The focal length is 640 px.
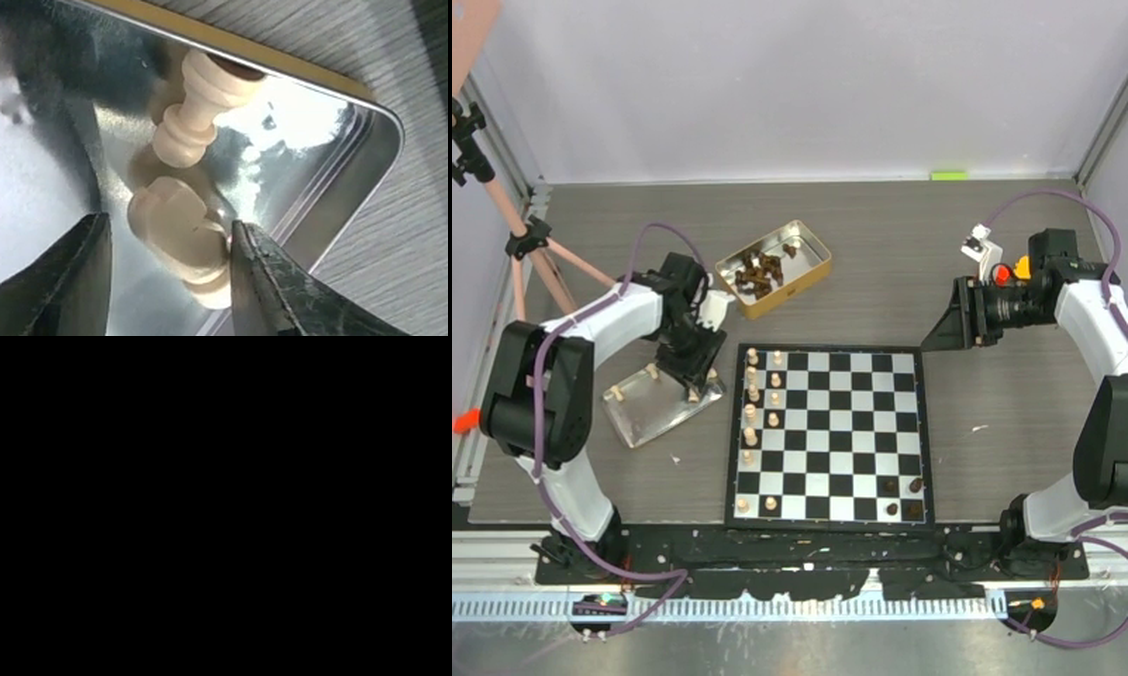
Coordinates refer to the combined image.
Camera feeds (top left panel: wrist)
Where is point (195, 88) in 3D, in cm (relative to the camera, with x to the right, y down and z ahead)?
(-0.6, -1.5, 12.3)

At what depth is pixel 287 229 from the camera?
6.72 inches

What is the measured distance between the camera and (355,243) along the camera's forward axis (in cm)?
18.3

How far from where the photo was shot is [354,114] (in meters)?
0.150

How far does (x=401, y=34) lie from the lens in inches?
5.47

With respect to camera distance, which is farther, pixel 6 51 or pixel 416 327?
pixel 416 327

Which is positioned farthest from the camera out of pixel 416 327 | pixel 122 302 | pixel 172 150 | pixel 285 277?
pixel 416 327

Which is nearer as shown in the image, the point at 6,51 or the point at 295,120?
the point at 6,51

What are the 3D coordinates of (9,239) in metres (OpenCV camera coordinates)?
(-0.053, 0.018, 0.156)

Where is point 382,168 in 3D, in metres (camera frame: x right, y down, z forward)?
(0.037, 0.000, 0.152)

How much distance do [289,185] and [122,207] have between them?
0.041 m

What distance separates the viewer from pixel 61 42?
0.405 ft

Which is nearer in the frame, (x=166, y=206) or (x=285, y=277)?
(x=285, y=277)

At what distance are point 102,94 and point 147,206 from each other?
0.026 metres

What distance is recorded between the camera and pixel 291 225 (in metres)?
0.170

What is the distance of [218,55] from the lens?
0.121 metres

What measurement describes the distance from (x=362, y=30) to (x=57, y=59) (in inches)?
2.52

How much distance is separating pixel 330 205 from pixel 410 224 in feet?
0.102

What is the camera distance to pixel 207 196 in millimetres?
154

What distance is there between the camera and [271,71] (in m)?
0.123

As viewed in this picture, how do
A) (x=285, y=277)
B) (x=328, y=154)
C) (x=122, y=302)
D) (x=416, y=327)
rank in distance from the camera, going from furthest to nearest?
(x=416, y=327)
(x=122, y=302)
(x=328, y=154)
(x=285, y=277)

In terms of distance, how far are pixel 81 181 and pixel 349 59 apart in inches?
2.61

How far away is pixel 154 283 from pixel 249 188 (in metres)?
0.042
